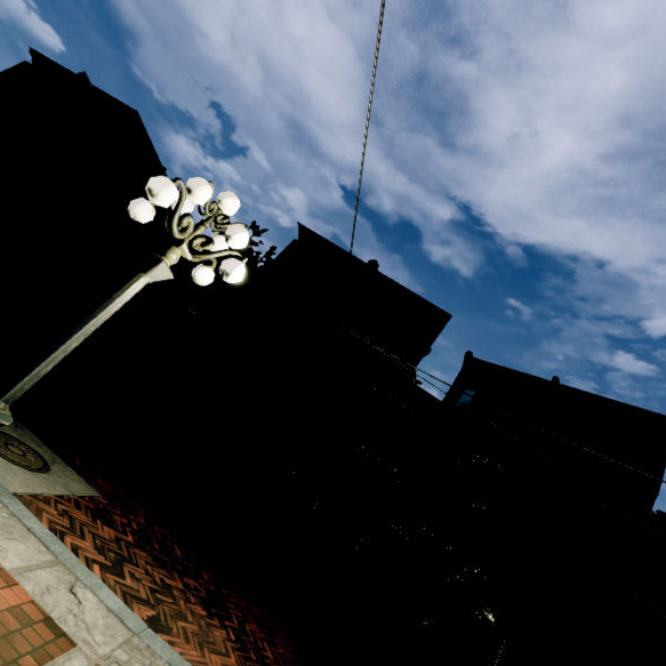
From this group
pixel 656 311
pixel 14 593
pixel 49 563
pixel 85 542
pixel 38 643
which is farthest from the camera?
pixel 656 311

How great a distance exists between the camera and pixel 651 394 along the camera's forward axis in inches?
2844

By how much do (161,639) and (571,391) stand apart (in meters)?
21.2

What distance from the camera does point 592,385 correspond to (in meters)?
77.4

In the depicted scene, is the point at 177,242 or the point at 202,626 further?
the point at 202,626

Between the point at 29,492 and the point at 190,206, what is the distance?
399 centimetres

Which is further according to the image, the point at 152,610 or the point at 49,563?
the point at 152,610

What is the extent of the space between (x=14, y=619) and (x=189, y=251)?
3120mm

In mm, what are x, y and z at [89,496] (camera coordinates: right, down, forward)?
(-3729, 2504, 5715)

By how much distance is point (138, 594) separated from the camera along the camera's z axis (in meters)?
4.23

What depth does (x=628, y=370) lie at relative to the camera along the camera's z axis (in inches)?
2960

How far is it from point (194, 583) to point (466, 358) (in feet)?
66.8

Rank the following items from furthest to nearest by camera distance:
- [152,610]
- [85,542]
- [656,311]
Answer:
[656,311]
[85,542]
[152,610]

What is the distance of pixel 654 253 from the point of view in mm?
76895

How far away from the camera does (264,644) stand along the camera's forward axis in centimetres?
531

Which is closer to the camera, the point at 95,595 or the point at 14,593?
the point at 14,593

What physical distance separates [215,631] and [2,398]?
3.86m

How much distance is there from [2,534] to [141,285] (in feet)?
8.13

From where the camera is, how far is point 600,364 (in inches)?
3066

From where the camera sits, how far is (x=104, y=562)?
4.34 meters

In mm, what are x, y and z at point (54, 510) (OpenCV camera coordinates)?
(-3453, 2194, 4630)

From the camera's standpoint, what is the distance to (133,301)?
2185cm

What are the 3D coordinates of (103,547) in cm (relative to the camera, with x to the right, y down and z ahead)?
(-286, 268, 464)
